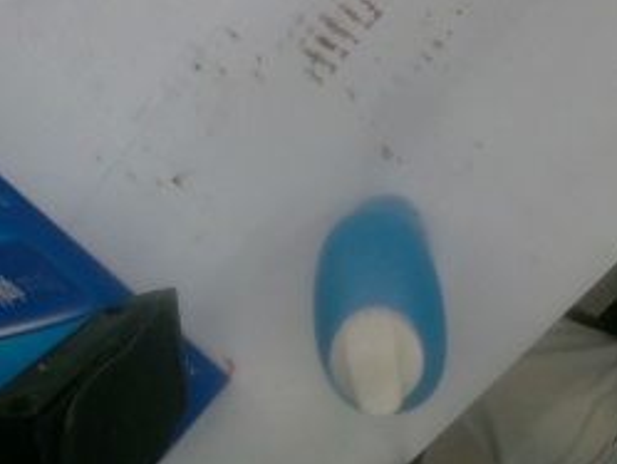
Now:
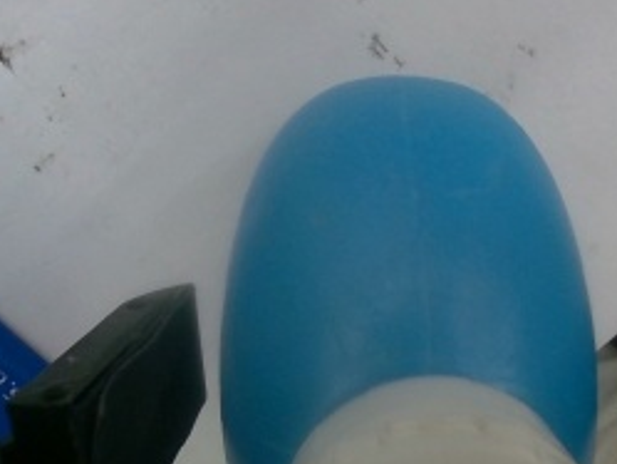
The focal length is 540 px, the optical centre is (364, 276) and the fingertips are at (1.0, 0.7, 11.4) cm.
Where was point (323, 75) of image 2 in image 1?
[355, 172]
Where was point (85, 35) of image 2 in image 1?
[221, 165]
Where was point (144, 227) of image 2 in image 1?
[256, 271]
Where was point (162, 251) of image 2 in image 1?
[267, 285]
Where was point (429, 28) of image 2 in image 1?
[416, 139]
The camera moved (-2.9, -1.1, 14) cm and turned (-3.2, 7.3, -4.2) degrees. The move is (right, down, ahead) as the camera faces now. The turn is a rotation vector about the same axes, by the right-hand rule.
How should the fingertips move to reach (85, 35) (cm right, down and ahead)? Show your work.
Match in image 1: (221, 165)
Lens distortion: small
Without the rotation = (221, 165) rotated by (3.2, -7.3, 4.2) degrees = (152, 114)
Shift in y = 114 - 35 = 79 px
Pixels from centre = 114 - 276 = -162 px
Depth = (focal length * move down - pixels from centre * move ahead) / shift = (540 * (-1.1) - (-162) * 14) / 79 = (-594 - (-2268)) / 79 = 1674 / 79 = 21.2 cm
Right of the camera = (x - centre x) * depth / focal length = (85 - 364) * 21.2 / 540 = -11.0 cm
Down from the camera = (y - centre y) * depth / focal length = (35 - 276) * 21.2 / 540 = -9.5 cm
Offset = (right, down, depth) - fingertips = (-11.0, -9.5, 21.2) - (1.0, 0.7, 11.4) = (-12.0, -10.2, 9.8) cm
Is that point where the fingertips would close? no
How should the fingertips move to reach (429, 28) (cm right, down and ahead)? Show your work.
Match in image 1: (416, 139)
Lens distortion: small
Without the rotation = (416, 139) rotated by (3.2, -7.3, 4.2) degrees = (358, 109)
Shift in y = 109 - 28 = 81 px
Pixels from centre = 109 - 276 = -167 px
Depth = (focal length * move down - pixels from centre * move ahead) / shift = (540 * (-1.1) - (-167) * 14) / 81 = (-594 - (-2338)) / 81 = 1744 / 81 = 21.5 cm
Right of the camera = (x - centre x) * depth / focal length = (429 - 364) * 21.5 / 540 = 2.6 cm
Down from the camera = (y - centre y) * depth / focal length = (28 - 276) * 21.5 / 540 = -9.9 cm
Offset = (right, down, depth) - fingertips = (2.6, -9.9, 21.5) - (1.0, 0.7, 11.4) = (1.6, -10.6, 10.1) cm
Is that point where the fingertips would close? no
